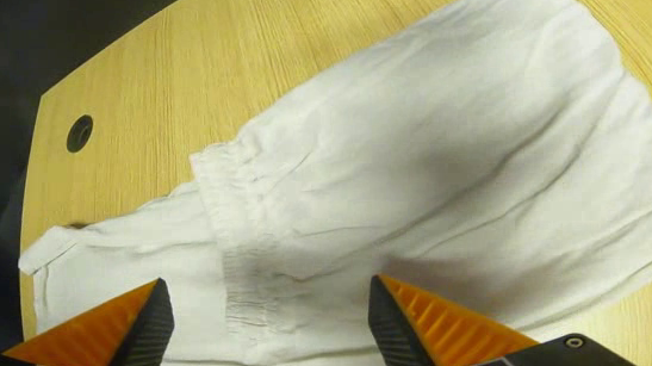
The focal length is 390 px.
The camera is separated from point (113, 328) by 106 millimeters.
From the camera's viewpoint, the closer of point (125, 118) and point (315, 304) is point (315, 304).
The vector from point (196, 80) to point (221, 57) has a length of 37 millimeters.
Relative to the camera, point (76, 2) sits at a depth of 331 millimeters.
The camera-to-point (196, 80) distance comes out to 354 millimeters.
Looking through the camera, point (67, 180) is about 395 millimeters away.
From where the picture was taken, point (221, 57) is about 349 millimeters away.
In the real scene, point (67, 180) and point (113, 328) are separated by 385 millimeters, point to point.
